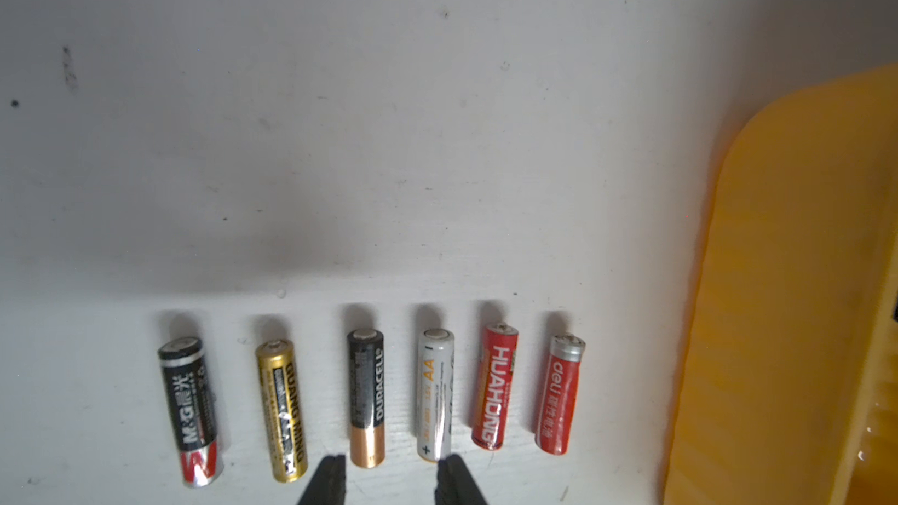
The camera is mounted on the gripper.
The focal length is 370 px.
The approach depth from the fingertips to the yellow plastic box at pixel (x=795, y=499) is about 1.7 cm.
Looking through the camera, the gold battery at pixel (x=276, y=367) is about 12.7 cm away.
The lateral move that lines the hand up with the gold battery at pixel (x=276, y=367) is 4.1 cm to the left.
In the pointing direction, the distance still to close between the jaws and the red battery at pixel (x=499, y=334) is 5.4 cm.
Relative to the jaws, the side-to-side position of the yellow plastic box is 14.0 cm to the right.
